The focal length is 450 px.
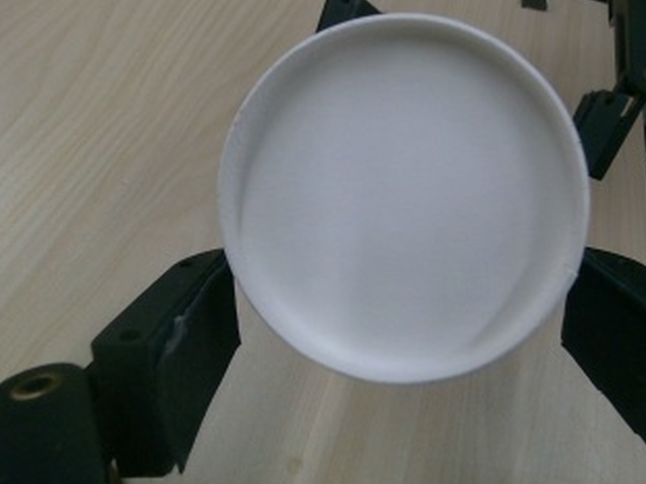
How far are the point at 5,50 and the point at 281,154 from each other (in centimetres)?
29.4

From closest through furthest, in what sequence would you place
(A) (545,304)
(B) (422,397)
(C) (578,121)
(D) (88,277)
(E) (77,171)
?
(A) (545,304) < (C) (578,121) < (B) (422,397) < (D) (88,277) < (E) (77,171)

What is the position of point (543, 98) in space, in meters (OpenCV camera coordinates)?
(0.035, -0.023, 0.069)

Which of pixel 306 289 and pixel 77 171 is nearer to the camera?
pixel 306 289

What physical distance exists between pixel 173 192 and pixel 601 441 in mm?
232

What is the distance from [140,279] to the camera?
213mm

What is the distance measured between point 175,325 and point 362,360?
3.2 centimetres

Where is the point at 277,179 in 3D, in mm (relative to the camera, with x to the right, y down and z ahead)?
(-8, -11, 81)

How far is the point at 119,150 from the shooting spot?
252mm

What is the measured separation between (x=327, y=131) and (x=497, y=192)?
0.103 ft

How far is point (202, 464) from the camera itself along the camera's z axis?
0.17 meters

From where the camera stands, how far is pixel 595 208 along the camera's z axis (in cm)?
24.7

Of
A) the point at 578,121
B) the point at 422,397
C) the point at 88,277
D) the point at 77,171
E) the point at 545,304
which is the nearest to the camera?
the point at 545,304

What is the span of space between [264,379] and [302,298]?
12.0 cm

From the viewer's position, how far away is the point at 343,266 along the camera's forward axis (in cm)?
8.3

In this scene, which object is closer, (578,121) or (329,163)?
(329,163)

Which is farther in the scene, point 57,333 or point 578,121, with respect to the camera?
point 57,333

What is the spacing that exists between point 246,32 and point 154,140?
0.11 meters

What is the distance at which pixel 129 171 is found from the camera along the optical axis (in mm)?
245

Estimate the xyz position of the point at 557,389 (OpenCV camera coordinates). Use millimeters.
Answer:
(105, 66, 193)

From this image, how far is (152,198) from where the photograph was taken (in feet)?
0.78

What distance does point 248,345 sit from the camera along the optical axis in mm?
199

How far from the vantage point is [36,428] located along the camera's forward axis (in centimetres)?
5.7
